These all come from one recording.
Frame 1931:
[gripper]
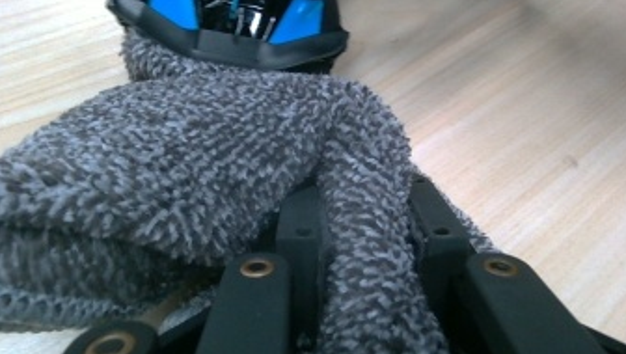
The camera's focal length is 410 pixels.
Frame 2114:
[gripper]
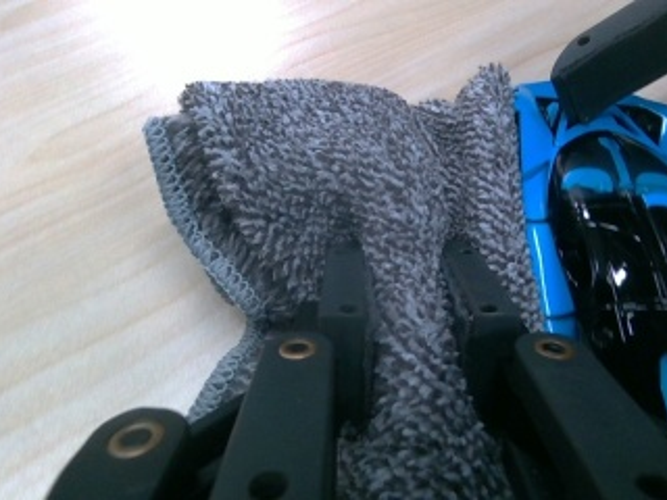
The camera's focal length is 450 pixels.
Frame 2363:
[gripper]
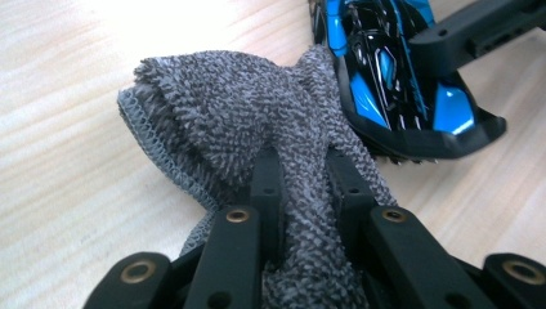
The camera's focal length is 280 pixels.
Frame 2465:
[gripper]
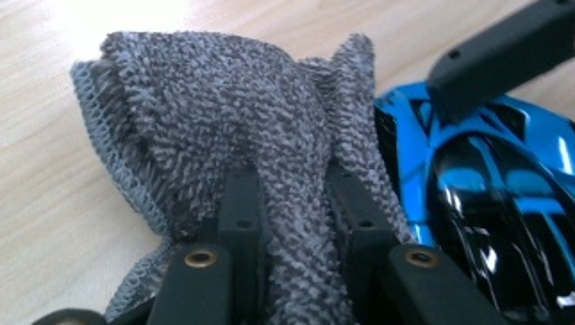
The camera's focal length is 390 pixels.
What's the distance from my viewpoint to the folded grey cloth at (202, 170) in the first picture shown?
8.0 cm
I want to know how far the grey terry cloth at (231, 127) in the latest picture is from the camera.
8.6 cm
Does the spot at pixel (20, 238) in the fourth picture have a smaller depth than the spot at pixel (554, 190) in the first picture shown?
Yes
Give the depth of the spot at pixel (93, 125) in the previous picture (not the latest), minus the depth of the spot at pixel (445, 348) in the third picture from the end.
6.2 cm
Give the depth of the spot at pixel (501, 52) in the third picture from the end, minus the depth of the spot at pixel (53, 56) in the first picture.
3.2 cm
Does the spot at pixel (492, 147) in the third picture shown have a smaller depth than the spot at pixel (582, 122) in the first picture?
Yes
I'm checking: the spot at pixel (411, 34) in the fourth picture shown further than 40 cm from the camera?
No
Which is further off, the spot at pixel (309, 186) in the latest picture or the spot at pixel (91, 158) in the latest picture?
The spot at pixel (91, 158) in the latest picture
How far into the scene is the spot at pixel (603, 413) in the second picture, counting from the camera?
5.2 cm
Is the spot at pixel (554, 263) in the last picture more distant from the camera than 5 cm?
Yes
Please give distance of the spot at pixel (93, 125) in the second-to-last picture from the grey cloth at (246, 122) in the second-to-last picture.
9.3 cm
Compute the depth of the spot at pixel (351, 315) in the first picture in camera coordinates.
6.9 cm
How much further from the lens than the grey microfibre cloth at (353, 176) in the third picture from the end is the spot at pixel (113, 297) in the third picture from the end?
3.5 cm
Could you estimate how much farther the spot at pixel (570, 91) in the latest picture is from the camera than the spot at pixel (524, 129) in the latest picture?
4.8 cm
